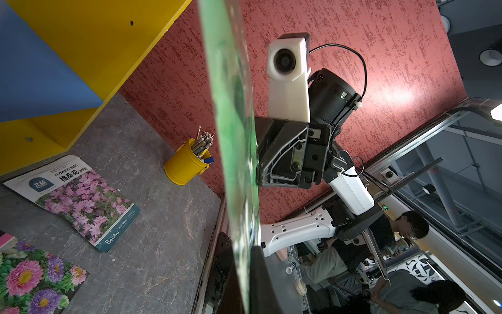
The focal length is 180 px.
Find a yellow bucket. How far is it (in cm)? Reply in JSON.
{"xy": [183, 166], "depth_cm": 53.0}
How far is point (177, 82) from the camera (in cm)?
62.9
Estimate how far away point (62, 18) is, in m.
0.268
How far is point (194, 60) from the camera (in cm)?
60.4
